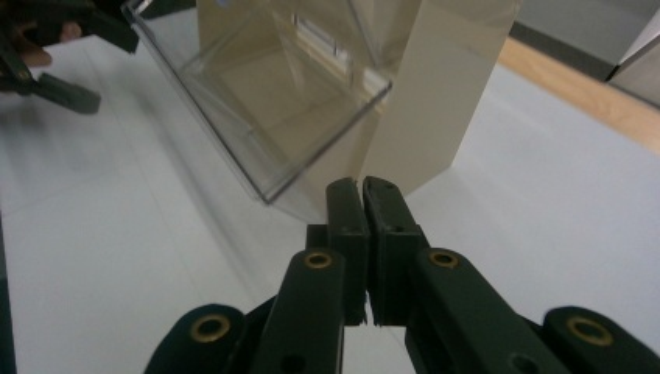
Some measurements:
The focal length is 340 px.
sensor-to-pixel (352, 137) distance (cm) = 19.3
3D distance between pixel (352, 137) and pixel (237, 232) (cm) = 12.5
point-to-point distance pixel (50, 261)–pixel (531, 315) (cm) = 33.9
pixel (150, 211) vs pixel (531, 64) nearer = pixel (150, 211)
pixel (50, 261) depth (cm) = 24.6
d(pixel (516, 155), pixel (531, 64)) (cm) = 19.2
pixel (531, 315) observed depth (cm) = 22.1
